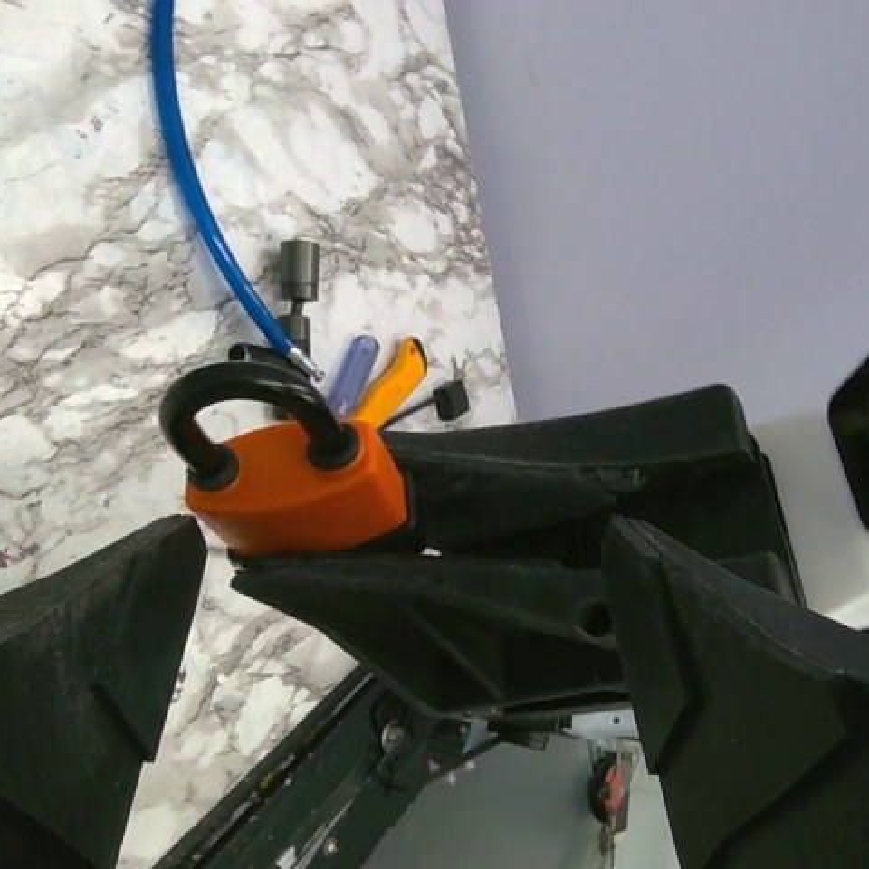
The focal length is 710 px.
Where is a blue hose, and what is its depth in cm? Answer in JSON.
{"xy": [167, 104], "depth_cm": 43.1}
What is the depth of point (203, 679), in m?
0.452
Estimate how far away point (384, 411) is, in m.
0.598
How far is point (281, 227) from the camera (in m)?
0.524
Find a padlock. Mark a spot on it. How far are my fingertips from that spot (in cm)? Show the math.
Where the fingertips would meet: at (401, 533), depth ≈ 14.9 cm
Padlock: at (312, 484), depth ≈ 14.1 cm
Forward = object depth − fingertip depth = 14.1 − 14.9 = -0.8 cm
Right of the fingertips ≈ -1.7 cm
Down from the fingertips ≈ -1.1 cm
Distance = √(forward² + right² + down²) = √((-0.8)² + (-1.7)² + (-1.1)²) = 2.2 cm
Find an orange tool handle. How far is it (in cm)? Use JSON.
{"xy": [393, 388], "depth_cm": 60.4}
